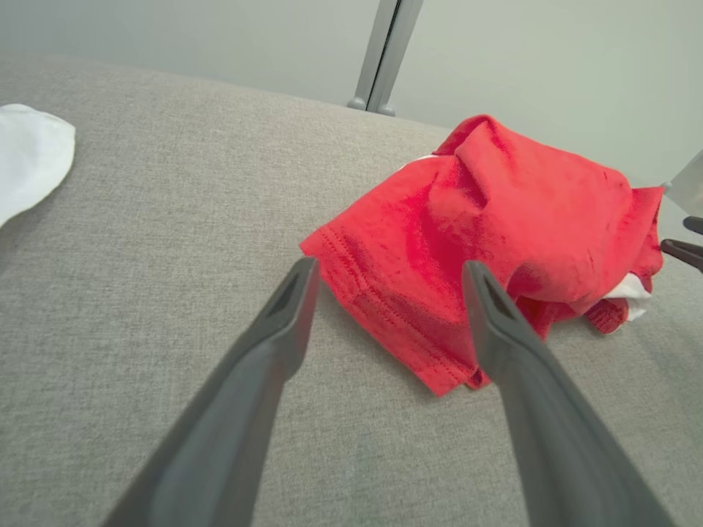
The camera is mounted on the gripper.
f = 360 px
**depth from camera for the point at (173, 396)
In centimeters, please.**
15.2 centimeters

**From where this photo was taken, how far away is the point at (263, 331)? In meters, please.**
0.077 meters

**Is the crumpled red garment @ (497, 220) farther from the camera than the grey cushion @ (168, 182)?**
No

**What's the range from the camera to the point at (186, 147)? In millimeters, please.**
255 millimeters

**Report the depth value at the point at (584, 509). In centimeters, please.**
4.9 centimeters

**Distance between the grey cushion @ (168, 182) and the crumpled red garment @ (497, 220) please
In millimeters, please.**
194 millimeters

